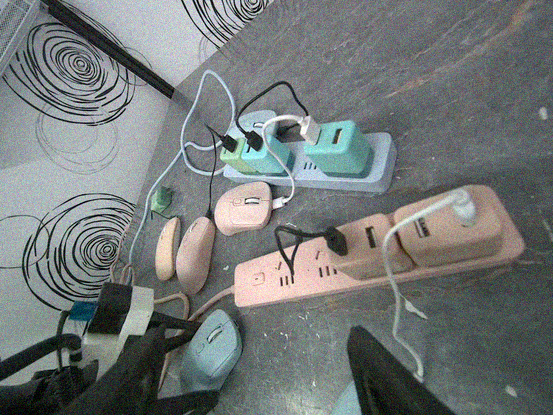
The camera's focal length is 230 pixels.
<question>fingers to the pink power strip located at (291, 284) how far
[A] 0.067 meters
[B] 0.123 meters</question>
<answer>B</answer>
